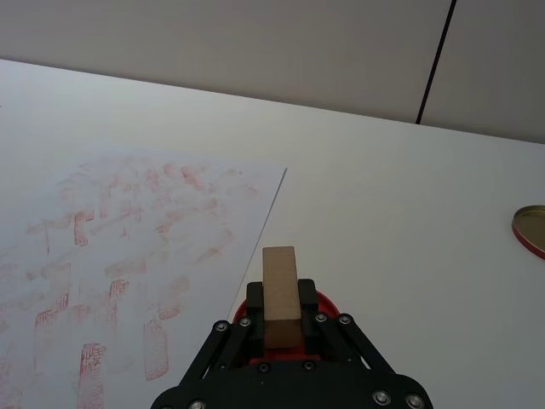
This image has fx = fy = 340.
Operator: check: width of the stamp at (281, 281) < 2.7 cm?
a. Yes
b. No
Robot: a.
